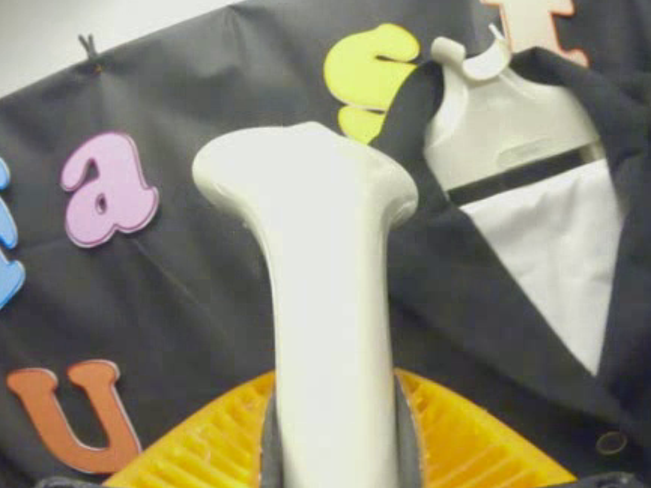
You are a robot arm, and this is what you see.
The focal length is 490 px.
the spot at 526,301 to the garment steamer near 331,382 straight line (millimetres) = 208
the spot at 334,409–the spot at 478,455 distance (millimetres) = 37
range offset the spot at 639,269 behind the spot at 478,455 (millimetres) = 178
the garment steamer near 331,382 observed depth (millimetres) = 116
